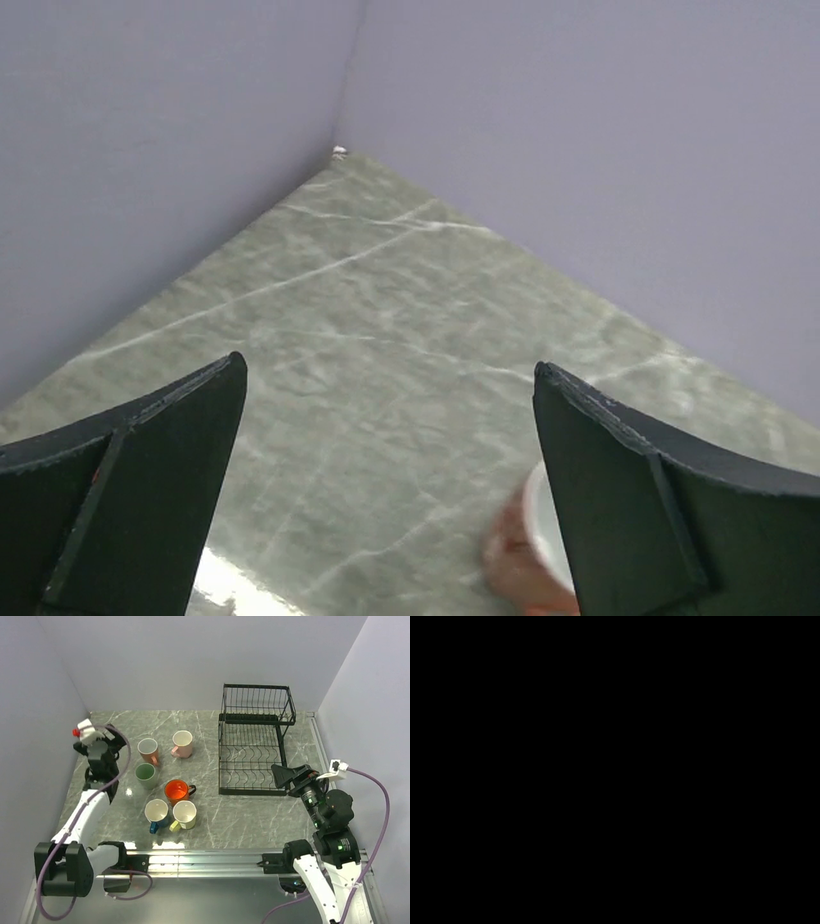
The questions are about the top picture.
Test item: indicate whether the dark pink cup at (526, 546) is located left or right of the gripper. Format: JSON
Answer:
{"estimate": "right"}
